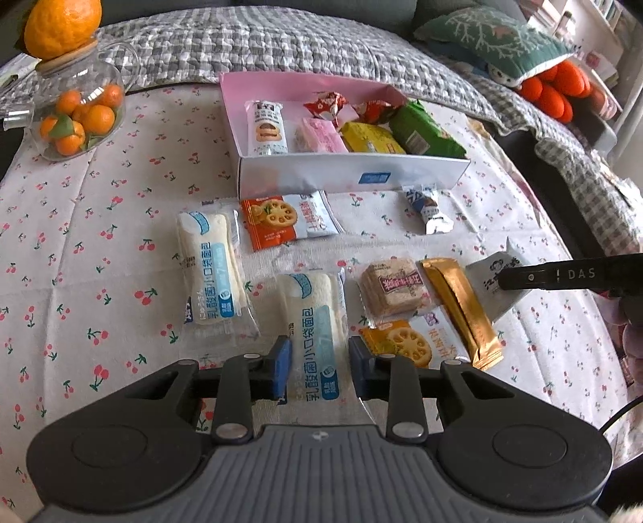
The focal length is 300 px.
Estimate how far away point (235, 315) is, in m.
0.179
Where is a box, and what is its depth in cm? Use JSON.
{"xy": [354, 175], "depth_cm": 25.6}
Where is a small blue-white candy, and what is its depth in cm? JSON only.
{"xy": [428, 207], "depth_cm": 26.6}
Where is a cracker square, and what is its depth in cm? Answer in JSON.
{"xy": [392, 292], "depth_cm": 19.5}
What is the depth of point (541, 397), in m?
0.193
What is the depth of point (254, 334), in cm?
18.3
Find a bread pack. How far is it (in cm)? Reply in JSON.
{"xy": [316, 334], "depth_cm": 14.3}
